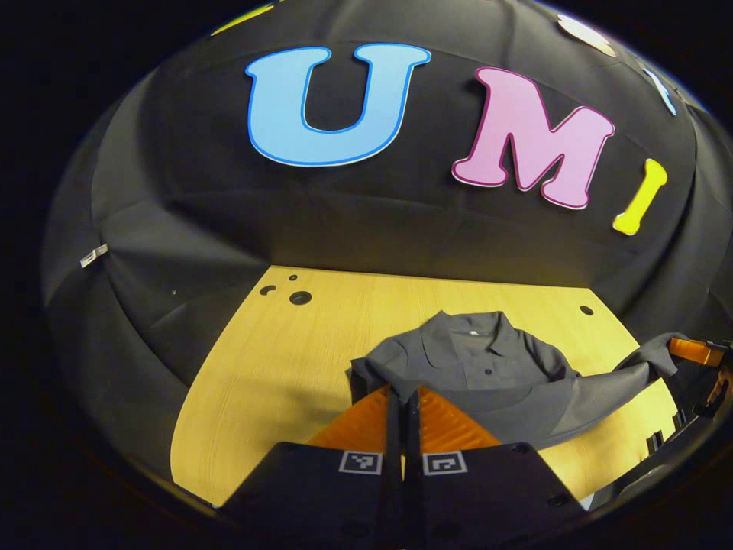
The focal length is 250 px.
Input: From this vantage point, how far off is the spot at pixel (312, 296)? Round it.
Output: It's roughly 57 centimeters from the lens.
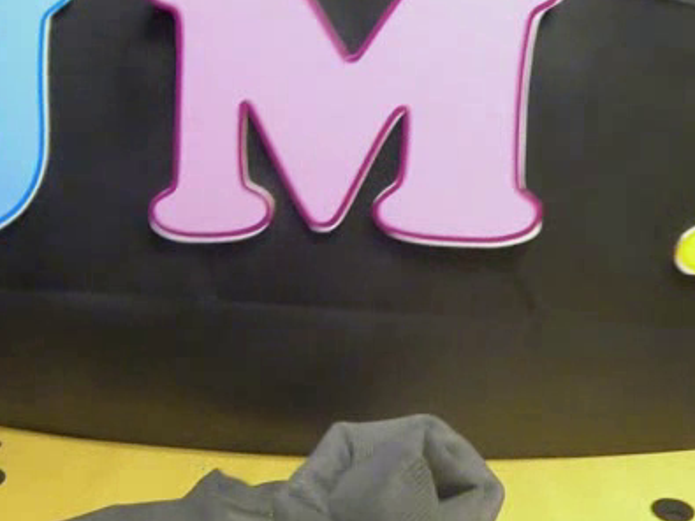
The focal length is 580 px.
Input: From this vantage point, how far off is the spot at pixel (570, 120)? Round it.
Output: It's roughly 46 centimeters from the lens.
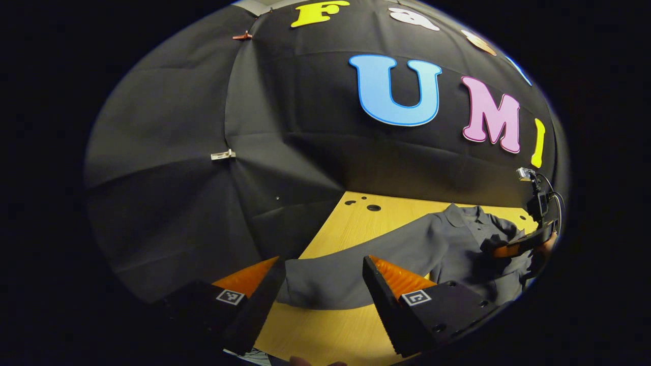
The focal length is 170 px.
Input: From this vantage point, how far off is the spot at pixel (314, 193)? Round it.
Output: It's roughly 69 centimeters from the lens.
